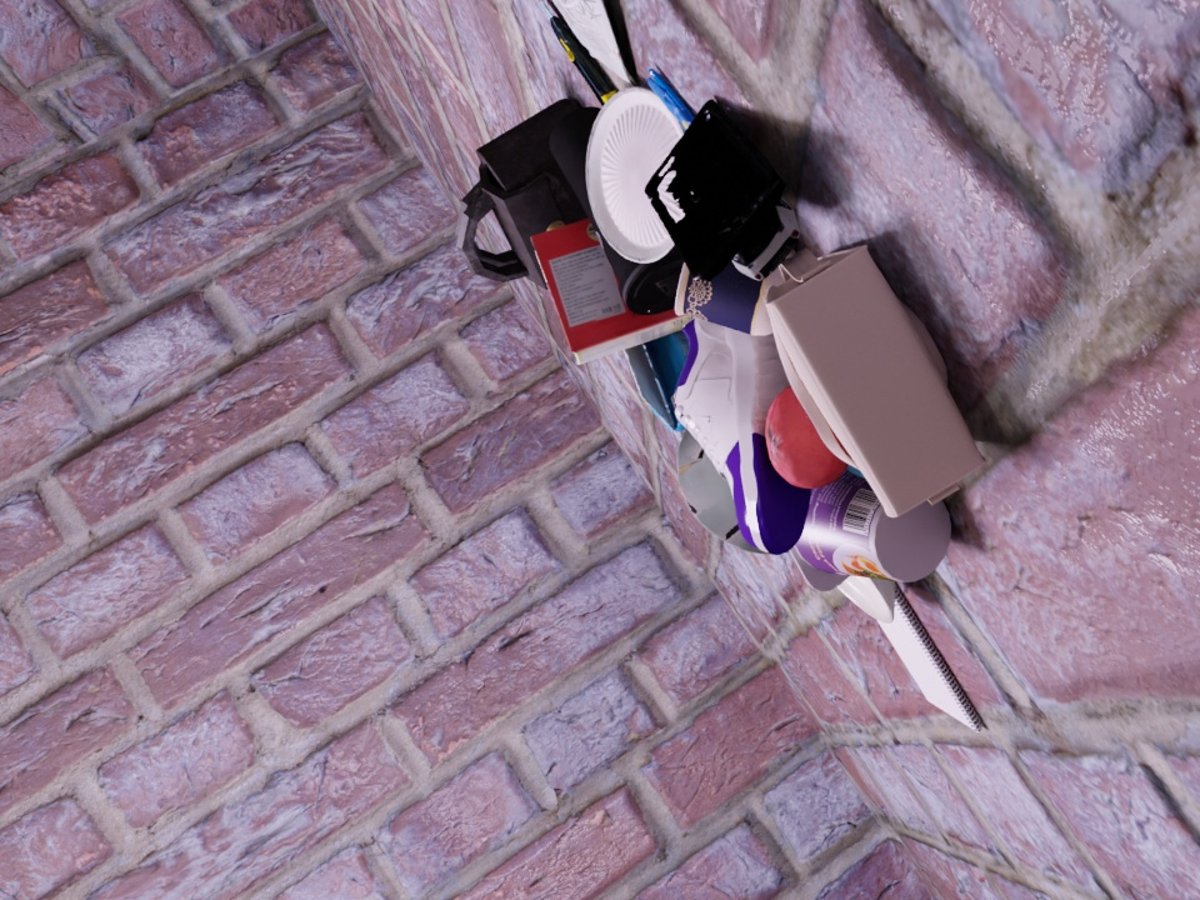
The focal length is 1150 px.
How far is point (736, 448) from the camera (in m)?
0.971
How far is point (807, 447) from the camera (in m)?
0.934
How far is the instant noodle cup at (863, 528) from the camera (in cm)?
102.6
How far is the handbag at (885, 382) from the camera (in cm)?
86.2
